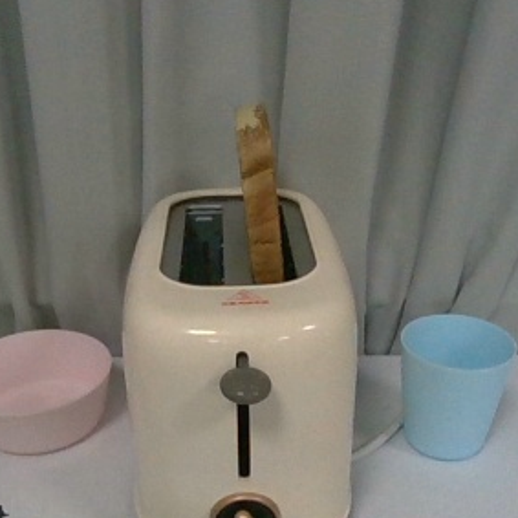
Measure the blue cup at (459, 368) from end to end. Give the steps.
Physical span: about 10.0 cm
Edges: (459, 315), (459, 458)
Span in the image = 458 - 315 = 143 px
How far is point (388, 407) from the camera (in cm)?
56.0
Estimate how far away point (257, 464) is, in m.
0.39
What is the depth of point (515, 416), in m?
0.55
